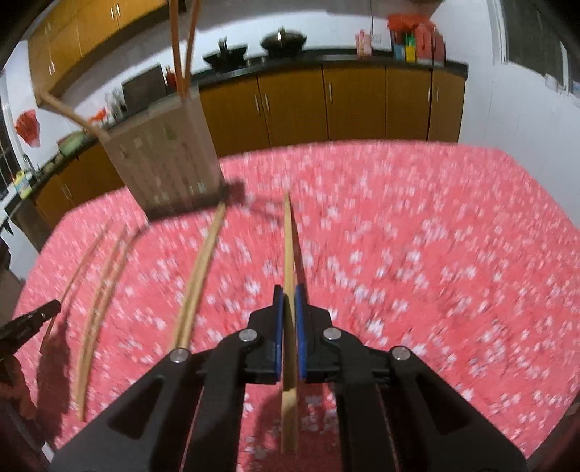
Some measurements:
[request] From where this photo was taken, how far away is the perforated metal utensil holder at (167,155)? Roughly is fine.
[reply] 0.22 m
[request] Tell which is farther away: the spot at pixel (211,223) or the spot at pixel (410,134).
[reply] the spot at pixel (410,134)
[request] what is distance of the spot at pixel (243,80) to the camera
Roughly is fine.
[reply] 1.03 m
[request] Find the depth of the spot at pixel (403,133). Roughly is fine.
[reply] 1.34 m
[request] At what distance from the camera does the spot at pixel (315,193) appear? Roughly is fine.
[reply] 0.27 m
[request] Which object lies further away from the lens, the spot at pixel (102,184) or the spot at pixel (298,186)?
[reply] the spot at pixel (102,184)
